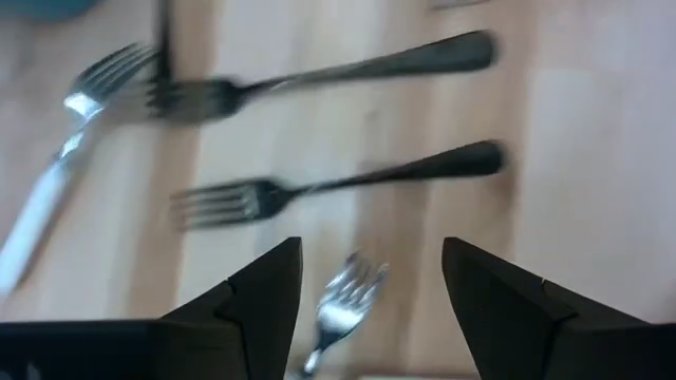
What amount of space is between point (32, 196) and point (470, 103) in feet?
0.839

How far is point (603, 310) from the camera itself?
0.062m

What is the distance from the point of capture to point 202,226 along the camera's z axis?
18.8 centimetres

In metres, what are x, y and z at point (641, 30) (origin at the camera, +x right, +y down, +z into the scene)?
(0.145, -0.079, 0.164)

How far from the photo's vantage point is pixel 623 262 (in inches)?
6.27

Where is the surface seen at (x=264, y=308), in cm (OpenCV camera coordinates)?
(-1.6, 2.4, 7.0)

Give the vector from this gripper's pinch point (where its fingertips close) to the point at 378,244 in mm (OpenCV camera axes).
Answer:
(9, 7, 65)

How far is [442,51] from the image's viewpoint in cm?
17.6

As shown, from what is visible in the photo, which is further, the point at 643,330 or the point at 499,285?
the point at 499,285

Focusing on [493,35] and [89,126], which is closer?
[493,35]

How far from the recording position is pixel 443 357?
0.167m

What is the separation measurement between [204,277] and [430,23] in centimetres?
18.2

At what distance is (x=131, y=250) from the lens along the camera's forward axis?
19.3cm

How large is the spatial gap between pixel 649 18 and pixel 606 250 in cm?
11.4

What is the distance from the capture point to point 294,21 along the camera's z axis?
18.8 centimetres

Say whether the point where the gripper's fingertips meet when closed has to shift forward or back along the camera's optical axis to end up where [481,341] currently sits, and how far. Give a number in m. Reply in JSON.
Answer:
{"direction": "back", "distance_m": 0.026}

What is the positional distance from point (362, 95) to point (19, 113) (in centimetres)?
21.2

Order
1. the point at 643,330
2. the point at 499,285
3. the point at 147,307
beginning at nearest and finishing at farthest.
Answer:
the point at 643,330
the point at 499,285
the point at 147,307

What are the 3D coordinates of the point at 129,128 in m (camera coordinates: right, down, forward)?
(-0.123, -0.038, 0.197)

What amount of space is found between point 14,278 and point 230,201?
0.468 ft

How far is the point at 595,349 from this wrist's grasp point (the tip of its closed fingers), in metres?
0.066

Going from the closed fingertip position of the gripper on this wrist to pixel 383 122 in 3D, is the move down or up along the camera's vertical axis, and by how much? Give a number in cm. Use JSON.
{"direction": "up", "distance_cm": 5.6}

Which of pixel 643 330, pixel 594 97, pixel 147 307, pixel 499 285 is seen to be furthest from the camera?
pixel 147 307

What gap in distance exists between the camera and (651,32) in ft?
0.536

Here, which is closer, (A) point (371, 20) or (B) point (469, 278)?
(B) point (469, 278)

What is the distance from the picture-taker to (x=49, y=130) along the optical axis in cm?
20.5

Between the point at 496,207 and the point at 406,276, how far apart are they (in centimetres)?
5.6
